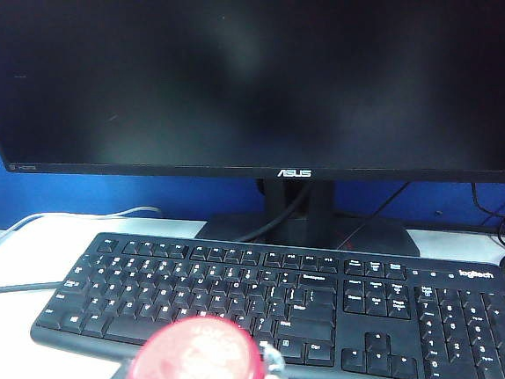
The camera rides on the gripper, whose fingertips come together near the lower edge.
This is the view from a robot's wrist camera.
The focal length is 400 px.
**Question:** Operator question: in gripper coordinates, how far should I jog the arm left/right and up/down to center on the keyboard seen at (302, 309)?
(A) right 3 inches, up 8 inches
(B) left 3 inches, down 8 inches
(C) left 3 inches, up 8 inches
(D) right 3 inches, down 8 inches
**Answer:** (D) right 3 inches, down 8 inches

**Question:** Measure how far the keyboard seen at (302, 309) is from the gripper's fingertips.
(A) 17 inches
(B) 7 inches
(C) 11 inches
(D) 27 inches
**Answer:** (C) 11 inches

